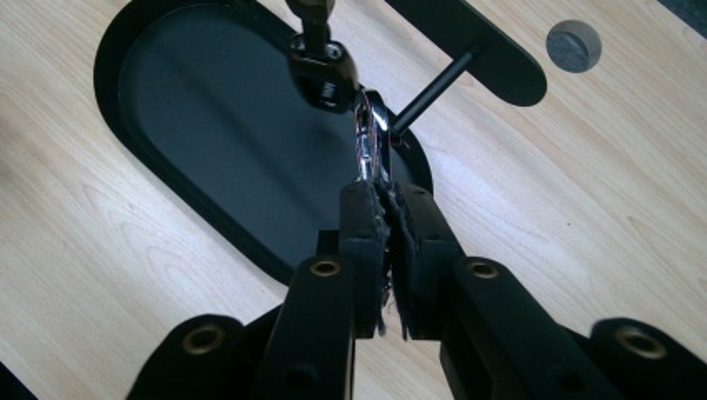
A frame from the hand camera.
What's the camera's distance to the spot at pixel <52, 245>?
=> 292 millimetres.
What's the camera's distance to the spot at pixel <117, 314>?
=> 287 millimetres.
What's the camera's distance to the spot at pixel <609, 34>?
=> 321 millimetres.
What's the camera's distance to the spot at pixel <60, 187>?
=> 298 millimetres.
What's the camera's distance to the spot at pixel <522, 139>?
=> 310 millimetres.
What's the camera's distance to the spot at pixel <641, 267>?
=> 300 millimetres.
